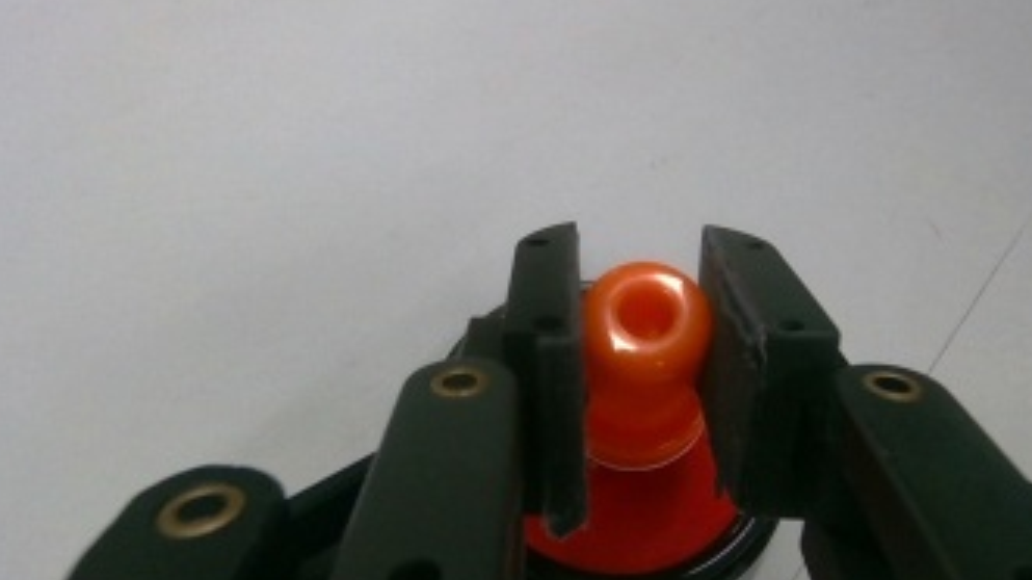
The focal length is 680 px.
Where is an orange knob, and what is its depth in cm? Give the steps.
Location: (643, 304)
Opposite edges: (646, 263), (646, 466)
Size in pixels = 466 - 263 = 203 px
Real size ≈ 3.2 cm
Distance = focal length · real size / size in pixels = 680 · 3.2 / 203 = 10.7 cm
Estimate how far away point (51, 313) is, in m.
0.136
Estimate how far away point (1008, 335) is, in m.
0.167
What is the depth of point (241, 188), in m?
0.160
